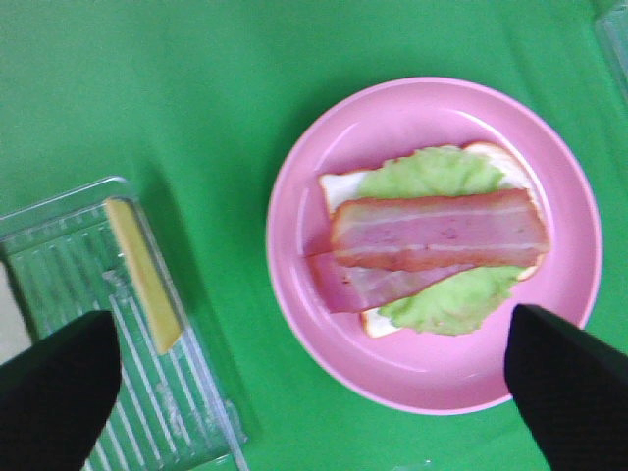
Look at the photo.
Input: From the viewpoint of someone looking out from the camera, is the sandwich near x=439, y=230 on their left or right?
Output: right
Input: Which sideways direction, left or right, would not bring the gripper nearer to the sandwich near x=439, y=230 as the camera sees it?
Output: left
